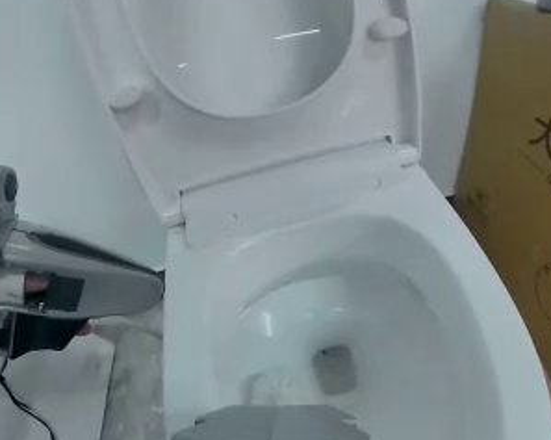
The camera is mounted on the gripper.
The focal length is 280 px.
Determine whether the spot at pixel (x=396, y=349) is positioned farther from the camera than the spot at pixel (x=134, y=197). No
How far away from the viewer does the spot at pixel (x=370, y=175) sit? Around 14.5 inches
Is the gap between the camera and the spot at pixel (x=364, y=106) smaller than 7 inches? No
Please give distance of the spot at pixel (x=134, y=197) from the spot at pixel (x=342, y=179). Around 21.8 inches
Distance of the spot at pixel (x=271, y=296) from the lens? Around 16.8 inches
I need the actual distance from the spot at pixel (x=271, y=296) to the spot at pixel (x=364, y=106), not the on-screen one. Around 11.8 inches
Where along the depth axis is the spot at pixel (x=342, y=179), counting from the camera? Around 14.7 inches
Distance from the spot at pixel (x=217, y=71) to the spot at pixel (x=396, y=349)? Around 18.1 inches
